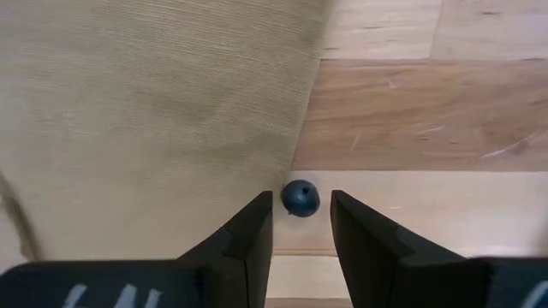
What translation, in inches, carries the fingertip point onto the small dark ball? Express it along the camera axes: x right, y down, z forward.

(-0.1, -0.1, 0.1)

